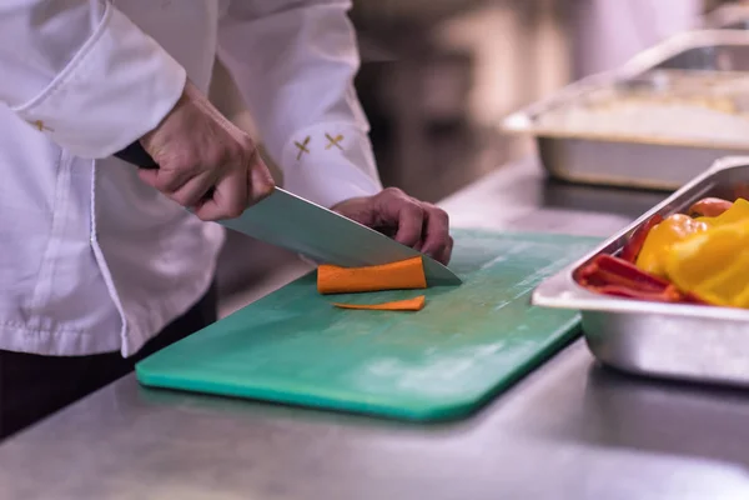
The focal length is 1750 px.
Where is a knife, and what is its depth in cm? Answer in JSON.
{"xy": [315, 230], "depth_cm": 156.4}
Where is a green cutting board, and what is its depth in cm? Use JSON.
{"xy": [387, 343], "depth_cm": 145.6}
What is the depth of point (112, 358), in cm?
175.5
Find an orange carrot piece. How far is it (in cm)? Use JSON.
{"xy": [372, 278], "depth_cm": 159.6}
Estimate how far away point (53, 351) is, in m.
1.687
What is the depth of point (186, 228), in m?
1.831
